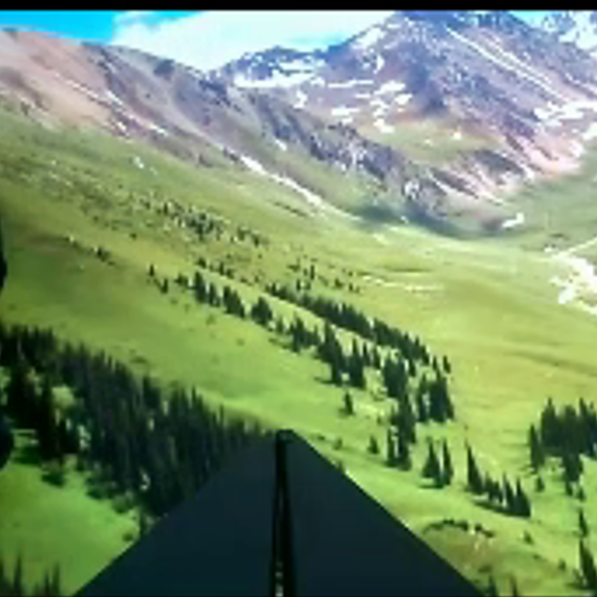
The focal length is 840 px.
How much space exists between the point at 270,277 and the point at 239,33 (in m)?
0.210

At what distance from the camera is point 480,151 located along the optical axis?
59.1 cm

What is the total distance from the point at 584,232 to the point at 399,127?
0.479ft

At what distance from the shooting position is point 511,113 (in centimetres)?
60.1

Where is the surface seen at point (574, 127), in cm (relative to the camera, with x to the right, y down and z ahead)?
(19.1, -11.9, 59.5)

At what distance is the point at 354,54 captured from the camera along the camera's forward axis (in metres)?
0.626

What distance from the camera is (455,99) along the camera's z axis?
0.610m

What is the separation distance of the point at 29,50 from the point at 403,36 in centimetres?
28.4

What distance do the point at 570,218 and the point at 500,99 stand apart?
0.101 m

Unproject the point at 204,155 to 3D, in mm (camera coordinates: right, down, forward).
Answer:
(-68, -104, 607)

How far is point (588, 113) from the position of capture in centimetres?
59.8

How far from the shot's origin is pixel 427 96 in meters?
0.610

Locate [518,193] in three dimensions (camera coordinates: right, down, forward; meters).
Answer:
(0.150, -0.071, 0.582)

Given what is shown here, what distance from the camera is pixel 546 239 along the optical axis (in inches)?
22.46

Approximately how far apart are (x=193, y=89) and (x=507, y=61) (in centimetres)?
22.9

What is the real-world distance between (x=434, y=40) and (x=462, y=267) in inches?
7.16

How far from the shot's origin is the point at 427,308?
54.0 cm

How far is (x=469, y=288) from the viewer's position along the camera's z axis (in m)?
0.549
